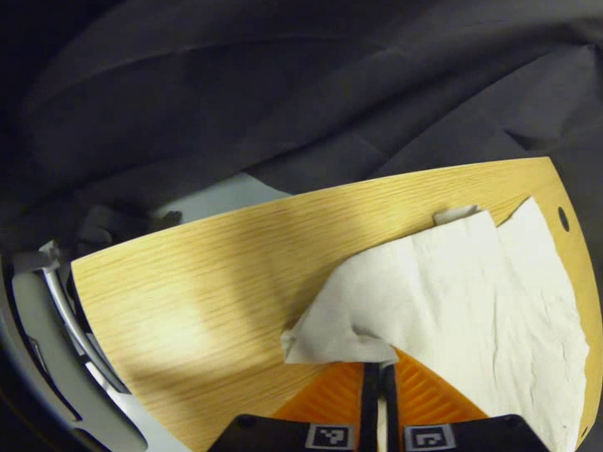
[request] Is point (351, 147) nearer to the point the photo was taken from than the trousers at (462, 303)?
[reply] no
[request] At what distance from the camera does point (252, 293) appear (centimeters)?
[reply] 11.7 centimeters
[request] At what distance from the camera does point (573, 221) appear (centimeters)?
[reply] 34.3 centimeters
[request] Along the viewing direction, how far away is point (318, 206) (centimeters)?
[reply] 13.9 centimeters
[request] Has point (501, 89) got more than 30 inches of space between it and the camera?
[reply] no
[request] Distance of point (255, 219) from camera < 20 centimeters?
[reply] yes
